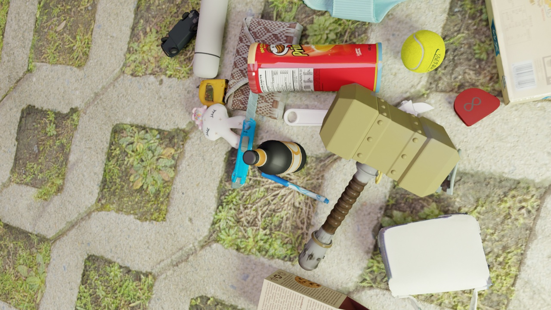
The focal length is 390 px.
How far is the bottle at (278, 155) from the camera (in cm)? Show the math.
Edge pixels: (242, 157), (306, 157)
Real span parallel to the image plane ≈ 10.8 cm
Span in pixels = 306 - 242 = 64 px
Depth = focal length · real span / span in pixels = 390 · 10.8 / 64 = 65.8 cm
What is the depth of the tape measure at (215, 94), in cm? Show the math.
Edge pixels: (199, 87), (227, 87)
Real span parallel to the image plane ≈ 5.8 cm
Span in pixels = 227 - 199 = 28 px
Depth = focal length · real span / span in pixels = 390 · 5.8 / 28 = 80.8 cm
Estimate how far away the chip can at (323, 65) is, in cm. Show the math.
Edge pixels: (246, 67), (381, 67)
Real span parallel to the image plane ≈ 22.7 cm
Span in pixels = 381 - 246 = 135 px
Depth = focal length · real span / span in pixels = 390 · 22.7 / 135 = 65.6 cm
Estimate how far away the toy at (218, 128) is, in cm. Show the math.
Edge pixels: (192, 111), (242, 127)
Real span parallel to the image plane ≈ 10.5 cm
Span in pixels = √((242 - 192)² + (127 - 111)²) = 52 px
Depth = focal length · real span / span in pixels = 390 · 10.5 / 52 = 78.8 cm
